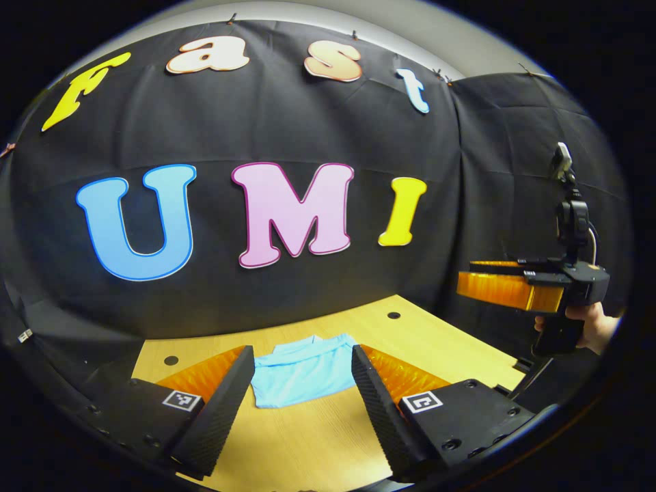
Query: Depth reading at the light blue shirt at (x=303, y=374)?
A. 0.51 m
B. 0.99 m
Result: A
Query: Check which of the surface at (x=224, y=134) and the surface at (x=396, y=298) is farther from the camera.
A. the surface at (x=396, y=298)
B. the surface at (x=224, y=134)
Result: A
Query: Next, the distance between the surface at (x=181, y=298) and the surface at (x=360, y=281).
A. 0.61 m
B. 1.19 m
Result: A
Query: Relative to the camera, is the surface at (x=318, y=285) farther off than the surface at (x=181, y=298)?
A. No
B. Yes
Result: B
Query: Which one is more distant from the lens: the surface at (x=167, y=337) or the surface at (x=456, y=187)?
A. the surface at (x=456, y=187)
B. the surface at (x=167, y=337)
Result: A
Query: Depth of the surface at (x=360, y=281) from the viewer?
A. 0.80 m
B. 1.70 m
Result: A
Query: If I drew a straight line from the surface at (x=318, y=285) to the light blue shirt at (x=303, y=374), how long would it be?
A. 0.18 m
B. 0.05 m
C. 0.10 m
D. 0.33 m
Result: D
